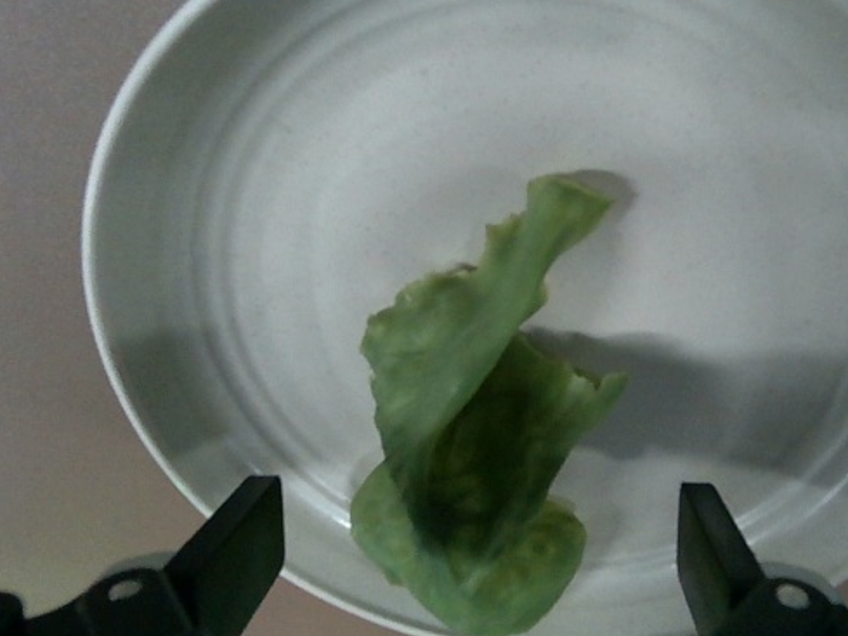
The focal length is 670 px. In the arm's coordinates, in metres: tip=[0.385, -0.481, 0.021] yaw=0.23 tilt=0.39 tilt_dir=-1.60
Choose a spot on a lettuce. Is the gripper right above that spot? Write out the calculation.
Lettuce: pixel (476, 487)
Where the gripper would land: (481, 514)
Offset right in the picture ≈ 0.001 m
Offset up in the picture ≈ 0.020 m
Picture right, in the arm's axes = (cos(yaw), sin(yaw)) = (cos(0.23), sin(0.23)) = (0.974, 0.228)
Picture up, in the arm's axes = (-sin(yaw), cos(yaw)) = (-0.228, 0.974)
Move = offset right · picture right + offset up · picture up = 0.001 · (0.974, 0.228) + 0.020 · (-0.228, 0.974) = (-0.004, 0.020) m
New position = tip + move = (0.385, -0.481) + (-0.004, 0.020) = (0.381, -0.461) m
Length of the move = √((-0.004)² + 0.020²) = 0.02040 m
Lined up (within 0.02 m)? 0.02040 ≥ 0.02, so no
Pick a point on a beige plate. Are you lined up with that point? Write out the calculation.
Beige plate: pixel (796, 184)
Where the gripper would land: (481, 514)
Offset right in the picture ≈ 0.066 m
Offset up in the picture ≈ 0.081 m
Picture right, in the arm's axes = (cos(yaw), sin(yaw)) = (cos(0.23), sin(0.23)) = (0.974, 0.228)
Picture up, in the arm's axes = (-sin(yaw), cos(yaw)) = (-0.228, 0.974)
Move = offset right · picture right + offset up · picture up = 0.066 · (0.974, 0.228) + 0.081 · (-0.228, 0.974) = (0.046, 0.094) m
New position = tip + move = (0.385, -0.481) + (0.046, 0.094) = (0.431, -0.387) m
Length of the move = √(0.046² + 0.094²) = 0.105 m
Lined up (within 0.02 m)? 0.105 ≥ 0.02, so no
